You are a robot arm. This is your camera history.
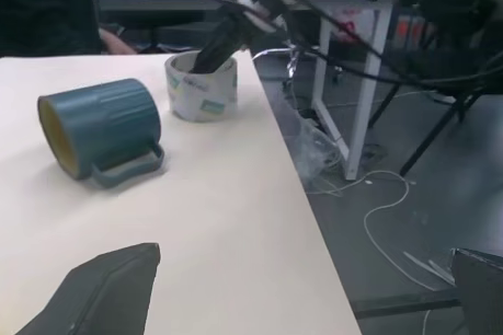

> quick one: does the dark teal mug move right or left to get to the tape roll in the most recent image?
right
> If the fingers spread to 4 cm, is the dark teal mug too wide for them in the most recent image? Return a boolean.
true
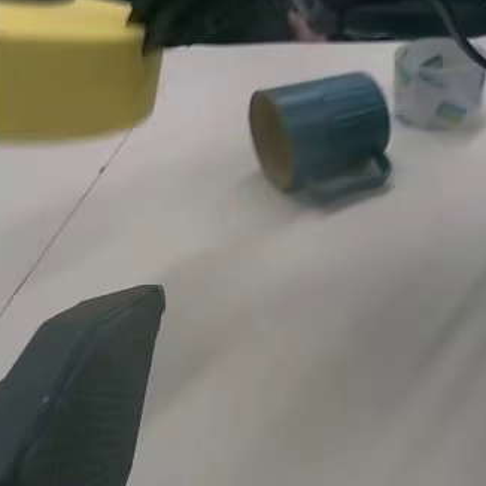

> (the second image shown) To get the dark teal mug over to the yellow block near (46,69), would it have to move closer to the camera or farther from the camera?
closer
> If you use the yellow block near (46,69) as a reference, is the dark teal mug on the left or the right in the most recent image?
right
